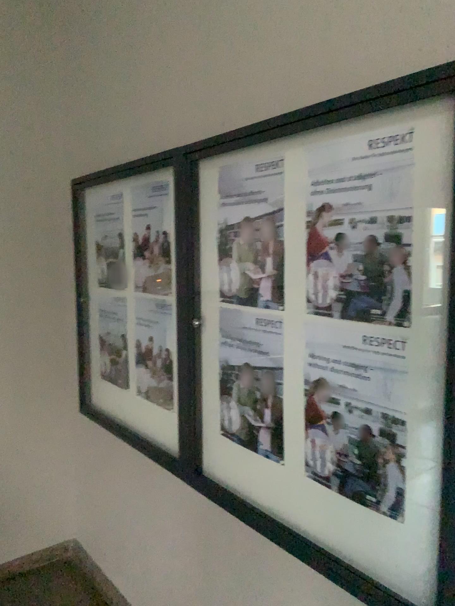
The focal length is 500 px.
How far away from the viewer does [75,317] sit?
255cm

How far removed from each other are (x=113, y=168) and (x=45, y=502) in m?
1.80

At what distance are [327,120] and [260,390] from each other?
748mm

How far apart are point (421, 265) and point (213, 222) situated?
743 mm

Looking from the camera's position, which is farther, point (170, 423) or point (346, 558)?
point (170, 423)

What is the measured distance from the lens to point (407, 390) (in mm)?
1068

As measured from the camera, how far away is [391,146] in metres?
1.07

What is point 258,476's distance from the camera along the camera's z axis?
1487mm

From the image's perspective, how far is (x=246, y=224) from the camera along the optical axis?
147 cm

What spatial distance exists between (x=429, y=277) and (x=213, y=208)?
2.54 ft

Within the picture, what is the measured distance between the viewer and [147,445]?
2053 mm

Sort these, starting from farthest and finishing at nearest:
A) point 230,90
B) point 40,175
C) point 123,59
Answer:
point 40,175, point 123,59, point 230,90

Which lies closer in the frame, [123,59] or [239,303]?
[239,303]

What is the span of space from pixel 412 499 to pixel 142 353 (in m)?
1.22

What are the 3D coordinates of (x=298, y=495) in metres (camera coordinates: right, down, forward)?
(0.19, 0.53, 1.35)

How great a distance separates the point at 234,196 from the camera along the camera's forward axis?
4.94ft

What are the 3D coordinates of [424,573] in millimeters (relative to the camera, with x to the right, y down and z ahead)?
(412, 577, 1053)

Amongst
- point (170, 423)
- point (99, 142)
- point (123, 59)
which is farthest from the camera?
point (99, 142)

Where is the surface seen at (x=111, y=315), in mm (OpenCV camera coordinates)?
(-512, 82, 2246)

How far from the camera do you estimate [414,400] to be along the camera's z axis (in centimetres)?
106

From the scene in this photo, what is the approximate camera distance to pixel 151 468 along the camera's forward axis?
6.72 feet

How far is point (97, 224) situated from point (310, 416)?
1428 mm

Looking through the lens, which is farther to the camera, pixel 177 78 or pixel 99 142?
pixel 99 142
